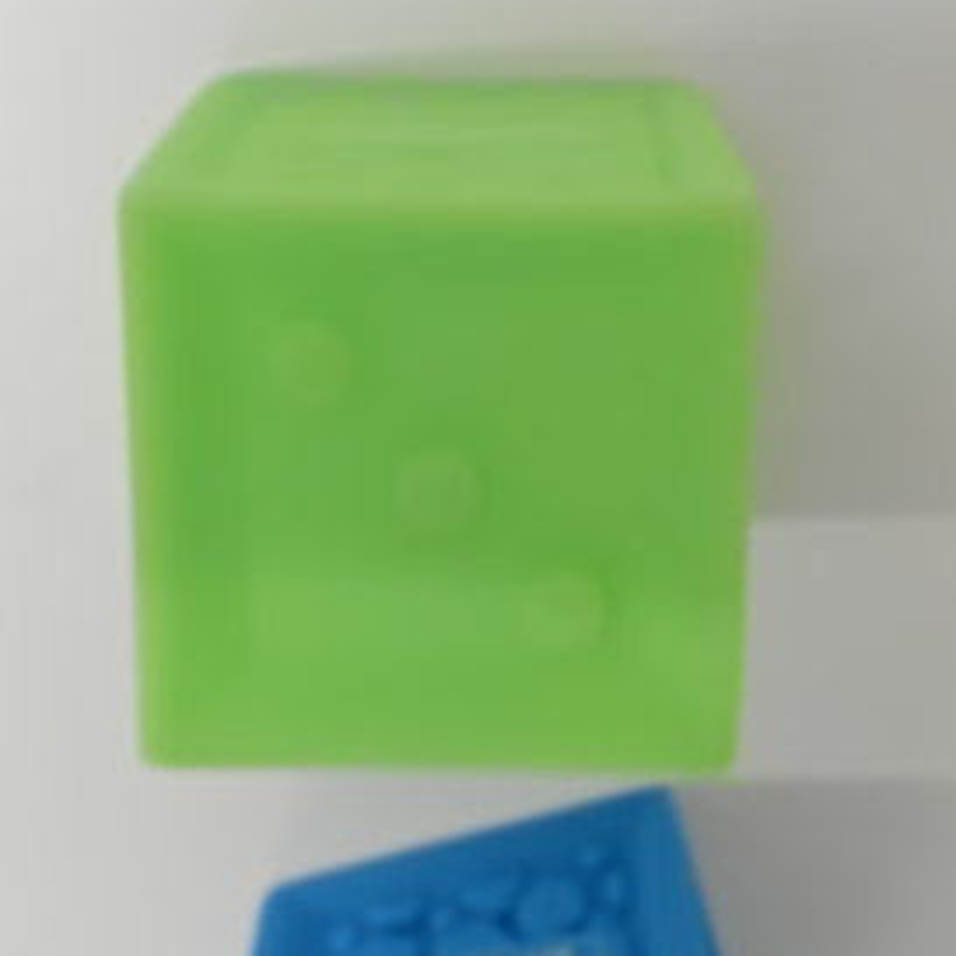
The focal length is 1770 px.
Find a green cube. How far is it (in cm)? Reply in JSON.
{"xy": [442, 316], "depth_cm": 14.8}
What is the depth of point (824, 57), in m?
0.195
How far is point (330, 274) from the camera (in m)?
0.146
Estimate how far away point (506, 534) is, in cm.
15.3
